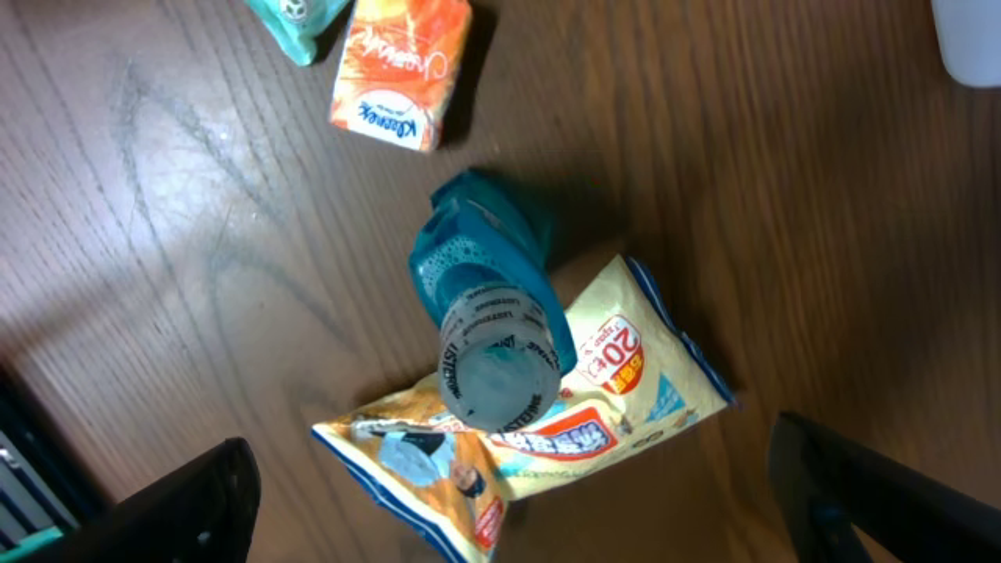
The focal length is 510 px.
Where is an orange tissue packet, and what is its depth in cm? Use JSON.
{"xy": [404, 44], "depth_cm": 23.4}
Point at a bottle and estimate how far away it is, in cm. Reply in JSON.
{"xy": [480, 247], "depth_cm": 16.3}
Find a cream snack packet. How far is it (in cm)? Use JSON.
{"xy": [443, 471], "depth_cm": 30.5}
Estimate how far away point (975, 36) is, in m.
0.25
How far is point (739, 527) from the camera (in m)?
0.37
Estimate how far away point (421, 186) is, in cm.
28.5
